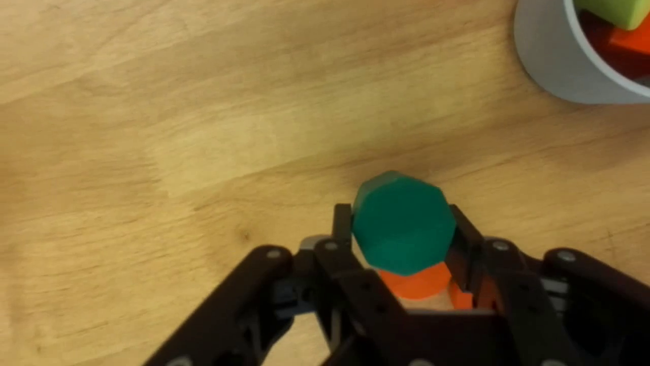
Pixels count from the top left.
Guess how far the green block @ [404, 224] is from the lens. 14.9 cm
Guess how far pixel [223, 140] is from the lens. 19.9 cm
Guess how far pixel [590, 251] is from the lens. 19.1 cm
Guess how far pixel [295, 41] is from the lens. 19.1 cm
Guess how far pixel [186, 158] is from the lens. 20.1 cm
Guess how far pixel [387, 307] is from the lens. 8.9 cm
